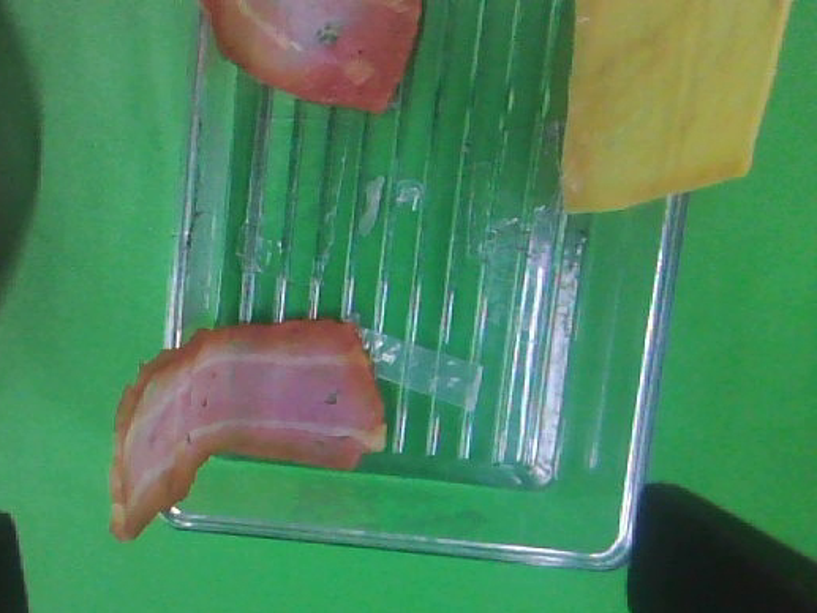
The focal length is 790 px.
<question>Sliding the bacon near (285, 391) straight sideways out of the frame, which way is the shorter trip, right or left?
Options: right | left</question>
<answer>left</answer>
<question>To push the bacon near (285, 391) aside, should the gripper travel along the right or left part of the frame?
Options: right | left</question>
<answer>left</answer>
